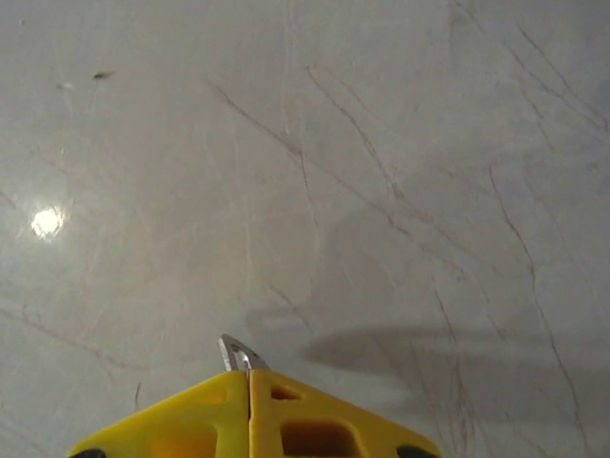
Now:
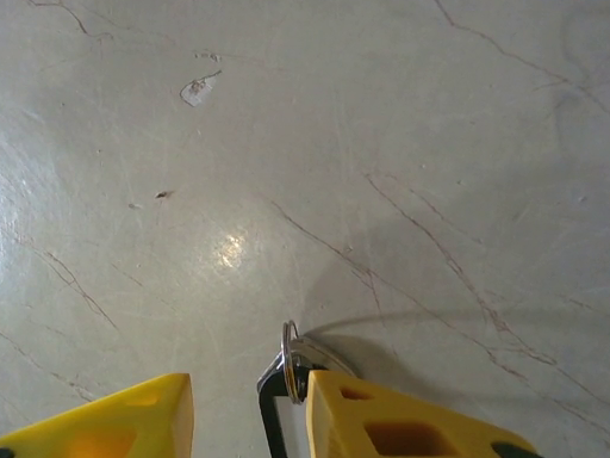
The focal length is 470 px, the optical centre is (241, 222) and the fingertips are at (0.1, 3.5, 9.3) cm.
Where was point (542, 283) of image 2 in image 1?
[429, 159]
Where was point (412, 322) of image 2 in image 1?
[332, 195]
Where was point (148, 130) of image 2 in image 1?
[87, 6]
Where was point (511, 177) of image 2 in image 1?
[416, 76]
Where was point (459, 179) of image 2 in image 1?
[379, 76]
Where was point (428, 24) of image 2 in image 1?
out of view
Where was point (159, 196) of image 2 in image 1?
[95, 77]
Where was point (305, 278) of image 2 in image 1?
[243, 160]
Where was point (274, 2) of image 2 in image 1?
out of view
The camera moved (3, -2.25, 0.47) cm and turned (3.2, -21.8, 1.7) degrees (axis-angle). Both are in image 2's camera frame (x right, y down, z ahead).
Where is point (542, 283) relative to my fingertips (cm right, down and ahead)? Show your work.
Match in image 1: (429, 159)
Lens distortion: small
Without the rotation = (429, 159) rotated by (-3.2, 21.8, -1.7) degrees = (683, 162)
Shift in x = 683 - 542 = 141 px
Pixels from centre = 683 - 241 = 442 px
Depth = (focal length · move right - pixels from centre · move ahead) / shift = (470 · 3 - 442 · 0.47) / 141 = (1410 - 207.74) / 141 = 1202.26 / 141 = 8.5 cm
Right of the camera = (x - centre x) · depth / focal length = (542 - 241) · 8.5 / 470 = 5.4 cm
Down from the camera = (y - centre y) · depth / focal length = (283 - 222) · 8.5 / 470 = 1.1 cm
Offset = (right, down, depth) - fingertips = (5.4, 1.1, 8.5) - (0.1, 3.5, 9.3) = (5.3, -2.4, -0.8) cm
Between the fingers? no
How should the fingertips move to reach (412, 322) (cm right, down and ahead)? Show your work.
Match in image 1: (332, 195)
Lens distortion: small
Without the rotation = (332, 195) rotated by (-3.2, 21.8, -1.7) degrees = (542, 213)
Shift in x = 542 - 412 = 130 px
Pixels from centre = 542 - 241 = 301 px
Depth = (focal length · move right - pixels from centre · move ahead) / shift = (470 · 3 - 301 · 0.47) / 130 = (1410 - 141.47) / 130 = 1268.53 / 130 = 9.8 cm
Right of the camera = (x - centre x) · depth / focal length = (412 - 241) · 9.8 / 470 = 3.6 cm
Down from the camera = (y - centre y) · depth / focal length = (322 - 222) · 9.8 / 470 = 2.1 cm
Offset = (right, down, depth) - fingertips = (3.6, 2.1, 9.8) - (0.1, 3.5, 9.3) = (3.5, -1.4, 0.5) cm
Between the fingers? maybe
